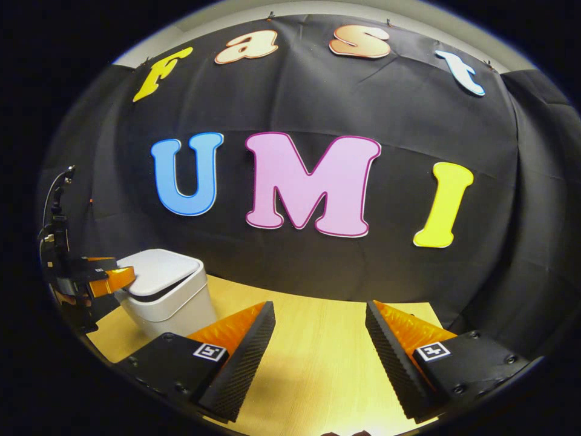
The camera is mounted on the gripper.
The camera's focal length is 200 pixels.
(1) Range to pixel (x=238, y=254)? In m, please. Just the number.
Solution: 0.658
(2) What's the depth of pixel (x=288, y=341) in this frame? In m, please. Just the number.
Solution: 0.457
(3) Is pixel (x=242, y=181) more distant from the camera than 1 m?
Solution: No
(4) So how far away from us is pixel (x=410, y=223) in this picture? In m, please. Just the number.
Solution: 0.484
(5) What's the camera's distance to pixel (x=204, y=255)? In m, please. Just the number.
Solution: 0.701
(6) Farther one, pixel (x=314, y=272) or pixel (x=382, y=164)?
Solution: pixel (x=314, y=272)
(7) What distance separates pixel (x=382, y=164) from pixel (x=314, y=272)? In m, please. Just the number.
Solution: 0.445
